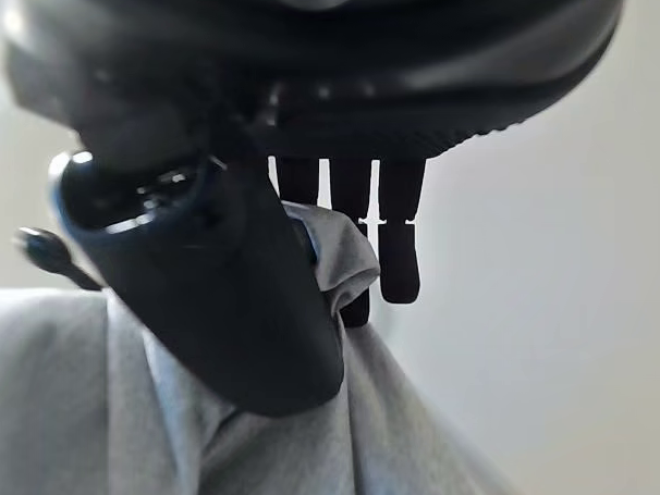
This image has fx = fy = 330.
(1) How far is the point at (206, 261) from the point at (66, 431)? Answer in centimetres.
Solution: 5.1 centimetres
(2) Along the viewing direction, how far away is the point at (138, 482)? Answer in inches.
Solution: 2.7 inches
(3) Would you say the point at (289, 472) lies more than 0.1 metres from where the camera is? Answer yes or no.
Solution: no
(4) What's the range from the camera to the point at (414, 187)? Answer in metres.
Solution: 0.143 metres
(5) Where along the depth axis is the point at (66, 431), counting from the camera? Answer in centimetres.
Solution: 7.0 centimetres
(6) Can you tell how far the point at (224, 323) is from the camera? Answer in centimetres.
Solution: 7.1 centimetres
